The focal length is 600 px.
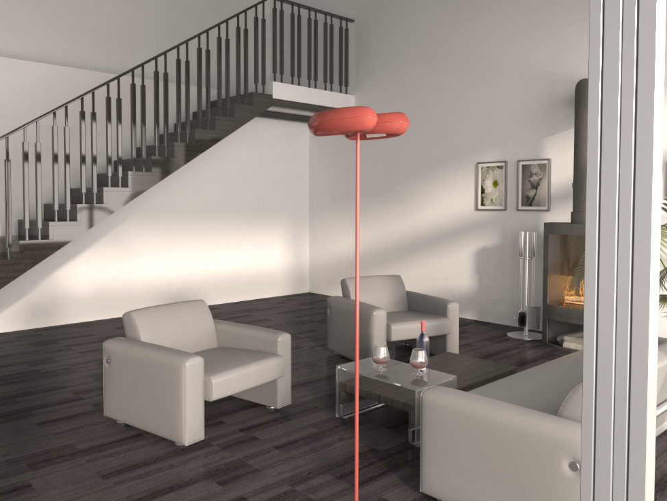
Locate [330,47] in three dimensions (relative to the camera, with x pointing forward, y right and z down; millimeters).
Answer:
(8398, -43, -2869)

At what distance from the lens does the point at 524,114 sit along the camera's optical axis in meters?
6.81

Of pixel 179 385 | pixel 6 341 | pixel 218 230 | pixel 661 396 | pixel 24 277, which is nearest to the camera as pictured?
pixel 661 396

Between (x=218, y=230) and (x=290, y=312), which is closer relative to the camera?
(x=290, y=312)

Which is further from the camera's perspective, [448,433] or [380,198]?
[380,198]

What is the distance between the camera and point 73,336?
6.43 m

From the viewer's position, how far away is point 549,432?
8.06ft

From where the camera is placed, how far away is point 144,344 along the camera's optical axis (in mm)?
3761

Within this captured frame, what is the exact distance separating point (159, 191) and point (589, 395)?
7.02 m

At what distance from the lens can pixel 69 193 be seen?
19.8 feet

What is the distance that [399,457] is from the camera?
3.44 m

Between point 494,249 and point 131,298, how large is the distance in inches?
179

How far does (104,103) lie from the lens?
23.7ft

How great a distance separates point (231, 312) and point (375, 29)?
439cm

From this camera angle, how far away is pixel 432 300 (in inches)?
222

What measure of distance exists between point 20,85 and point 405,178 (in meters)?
4.77

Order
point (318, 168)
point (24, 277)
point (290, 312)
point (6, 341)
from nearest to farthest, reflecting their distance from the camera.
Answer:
point (6, 341), point (24, 277), point (290, 312), point (318, 168)

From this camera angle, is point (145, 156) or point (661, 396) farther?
point (145, 156)

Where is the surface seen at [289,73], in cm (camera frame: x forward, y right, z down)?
(977, -73, -290)

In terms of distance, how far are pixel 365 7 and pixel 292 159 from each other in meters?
2.47

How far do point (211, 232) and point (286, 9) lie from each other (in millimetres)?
4060

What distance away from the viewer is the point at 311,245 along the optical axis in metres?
9.59

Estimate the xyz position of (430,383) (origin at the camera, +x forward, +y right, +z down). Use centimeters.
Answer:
(364, 58, 80)
